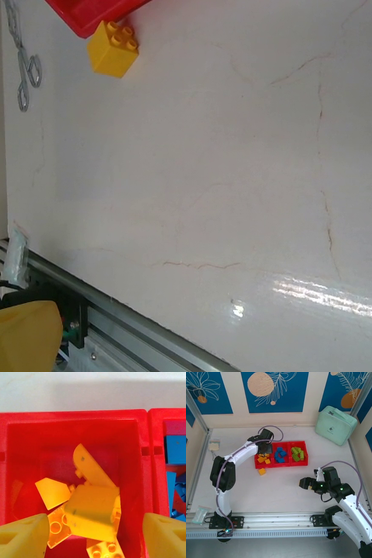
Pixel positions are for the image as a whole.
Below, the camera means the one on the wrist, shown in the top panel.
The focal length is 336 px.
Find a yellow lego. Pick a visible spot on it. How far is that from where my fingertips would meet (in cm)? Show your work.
Where the fingertips would meet: pixel (226, 318), depth ≈ 9.4 cm
Yellow lego: pixel (112, 47), depth ≈ 30.9 cm
Ahead = object depth - fingertip depth = 30.9 - 9.4 = 21.5 cm
Right of the fingertips ≈ -10.2 cm
Down from the fingertips ≈ -17.4 cm
Distance = √(ahead² + right² + down²) = √(21.5² + (-10.2)² + (-17.4)²) = 29.5 cm
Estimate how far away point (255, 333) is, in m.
0.248
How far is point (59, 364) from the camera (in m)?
0.516
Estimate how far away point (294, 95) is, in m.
0.215
